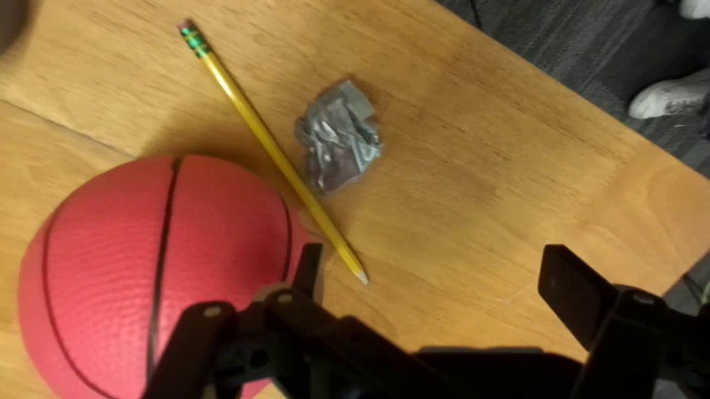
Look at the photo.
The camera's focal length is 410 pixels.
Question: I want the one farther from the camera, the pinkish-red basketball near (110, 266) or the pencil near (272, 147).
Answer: the pencil

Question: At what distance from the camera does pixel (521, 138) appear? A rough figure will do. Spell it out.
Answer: twenty-four centimetres

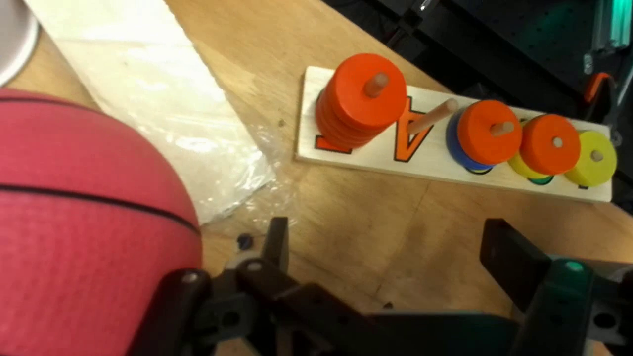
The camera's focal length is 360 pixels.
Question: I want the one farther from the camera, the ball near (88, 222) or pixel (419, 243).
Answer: pixel (419, 243)

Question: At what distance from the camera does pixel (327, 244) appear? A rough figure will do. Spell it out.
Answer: twenty-one centimetres

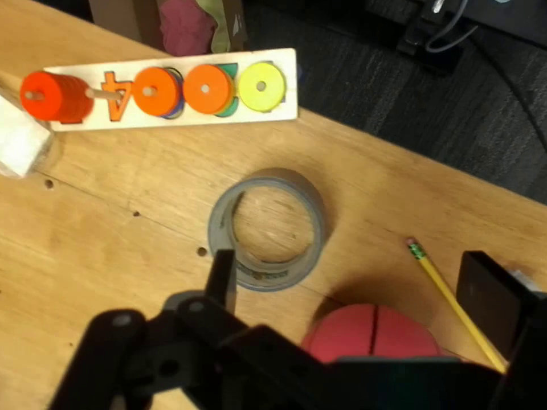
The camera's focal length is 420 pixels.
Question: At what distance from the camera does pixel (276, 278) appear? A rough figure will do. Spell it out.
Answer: thirty-three centimetres

